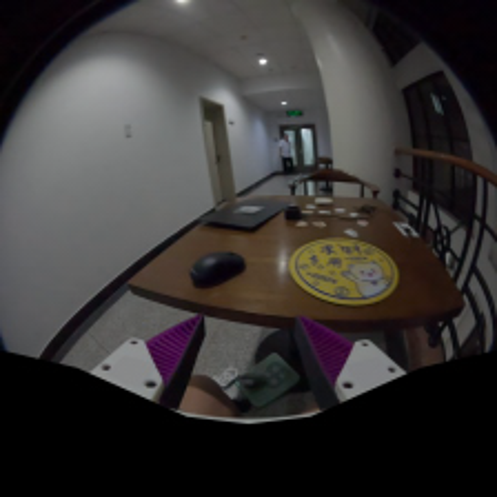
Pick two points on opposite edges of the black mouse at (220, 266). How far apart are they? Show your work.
Actual size ≈ 8.2 cm
Opposite edges: (190, 277), (243, 259)
Size in the image = √((243 - 190)² + (277 - 259)²) = 56 px
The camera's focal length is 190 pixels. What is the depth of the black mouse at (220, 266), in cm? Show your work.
Depth = focal length × actual size / size in the image = 190 × 8.2 / 56 = 27.8 cm
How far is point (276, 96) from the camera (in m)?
3.59
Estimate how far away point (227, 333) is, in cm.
84.6
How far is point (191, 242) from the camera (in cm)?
42.0
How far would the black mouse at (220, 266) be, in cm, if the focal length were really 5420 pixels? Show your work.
Depth = focal length × actual size / size in the image = 5420 × 8.2 / 56 = 793.6 cm
